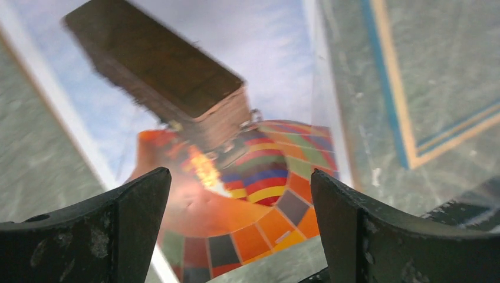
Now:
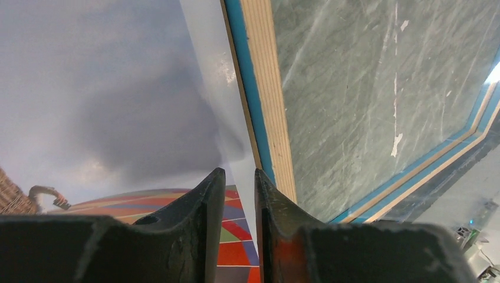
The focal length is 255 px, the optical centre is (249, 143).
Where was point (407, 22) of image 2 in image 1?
[360, 93]
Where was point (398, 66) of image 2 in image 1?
[361, 118]
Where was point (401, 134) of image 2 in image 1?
[378, 169]
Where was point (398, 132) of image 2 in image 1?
[374, 166]
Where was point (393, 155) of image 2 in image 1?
[375, 185]
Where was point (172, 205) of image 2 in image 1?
on the gripper
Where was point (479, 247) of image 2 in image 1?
out of view
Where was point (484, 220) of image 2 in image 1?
out of view
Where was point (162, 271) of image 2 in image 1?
on the gripper
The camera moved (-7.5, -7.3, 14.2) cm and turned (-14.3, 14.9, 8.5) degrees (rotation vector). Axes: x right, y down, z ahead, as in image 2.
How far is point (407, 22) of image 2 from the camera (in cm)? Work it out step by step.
Same point in image 1: (360, 93)
Lens distortion: small
Without the rotation = (360, 93) rotated by (14.3, -14.9, -8.5) degrees = (281, 17)
Disparity in x = 281 - 407 = -126 px
Pixels from centre = 281 - 249 = 32 px
Depth = (focal length · move right - pixels from centre · move ahead) / disparity = (255 · (-7.5) - 32 · 14.2) / (-126) = (-1912.5 - 454.4) / (-126) = -2366.9 / (-126) = 18.8 cm
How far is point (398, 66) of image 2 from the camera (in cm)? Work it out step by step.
Same point in image 1: (361, 118)
Lens distortion: small
Without the rotation = (361, 118) rotated by (14.3, -14.9, -8.5) degrees = (283, 43)
Disparity in x = 283 - 398 = -115 px
Pixels from centre = 283 - 249 = 34 px
Depth = (focal length · move right - pixels from centre · move ahead) / disparity = (255 · (-7.5) - 34 · 14.2) / (-115) = (-1912.5 - 482.8) / (-115) = -2395.3 / (-115) = 20.8 cm
